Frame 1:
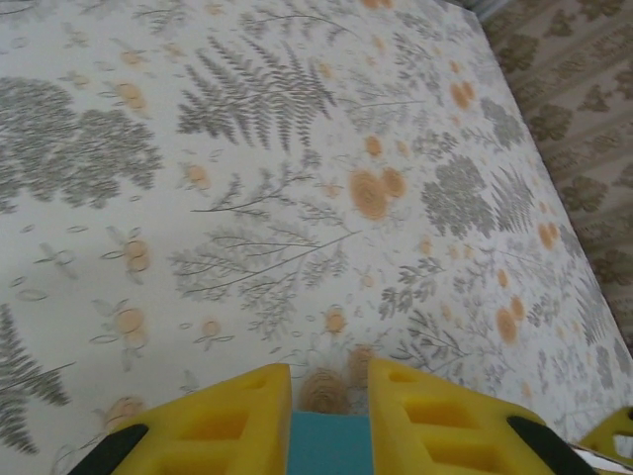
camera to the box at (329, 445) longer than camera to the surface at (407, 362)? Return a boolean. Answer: False
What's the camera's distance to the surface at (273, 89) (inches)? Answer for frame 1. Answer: Around 11.9 inches
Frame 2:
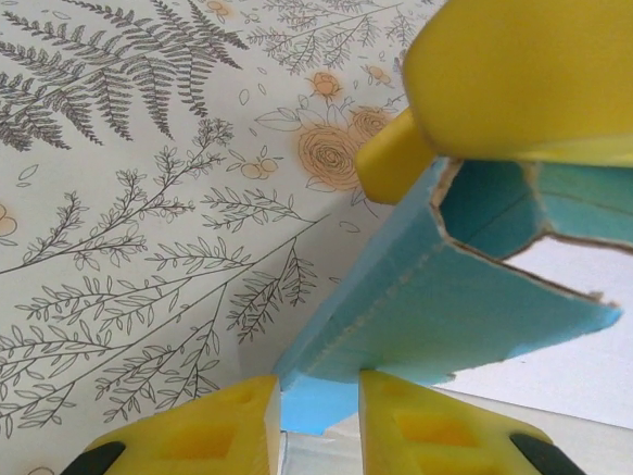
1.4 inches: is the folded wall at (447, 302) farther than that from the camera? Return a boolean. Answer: True
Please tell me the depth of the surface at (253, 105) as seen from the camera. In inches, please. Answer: Around 8.9 inches
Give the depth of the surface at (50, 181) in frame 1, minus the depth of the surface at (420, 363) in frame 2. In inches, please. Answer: 4.0 inches
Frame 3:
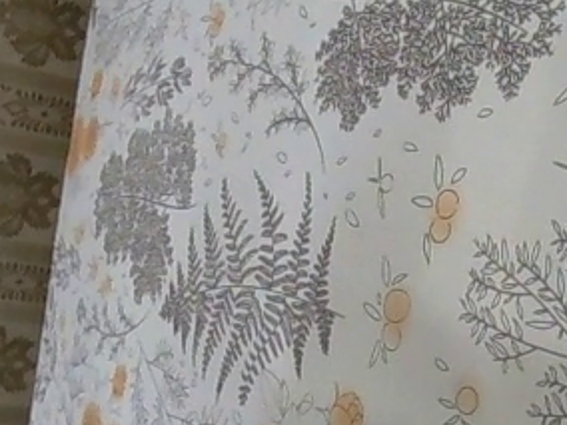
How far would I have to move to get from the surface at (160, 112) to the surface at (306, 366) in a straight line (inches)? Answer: Around 8.4 inches
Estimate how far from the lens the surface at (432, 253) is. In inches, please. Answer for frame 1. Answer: Around 14.5 inches
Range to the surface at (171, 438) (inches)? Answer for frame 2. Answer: Around 2.8 inches
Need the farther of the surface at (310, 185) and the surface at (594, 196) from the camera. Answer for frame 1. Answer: The surface at (594, 196)
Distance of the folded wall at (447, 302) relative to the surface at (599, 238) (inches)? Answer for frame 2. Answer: Around 0.9 inches
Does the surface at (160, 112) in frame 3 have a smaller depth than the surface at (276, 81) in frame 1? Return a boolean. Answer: False
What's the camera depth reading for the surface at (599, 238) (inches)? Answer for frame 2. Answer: Around 2.1 inches
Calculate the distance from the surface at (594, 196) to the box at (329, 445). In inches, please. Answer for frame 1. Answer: Around 27.6 inches
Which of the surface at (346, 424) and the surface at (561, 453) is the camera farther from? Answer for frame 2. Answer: The surface at (346, 424)
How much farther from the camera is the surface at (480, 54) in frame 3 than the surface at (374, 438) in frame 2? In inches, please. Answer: 6.4 inches
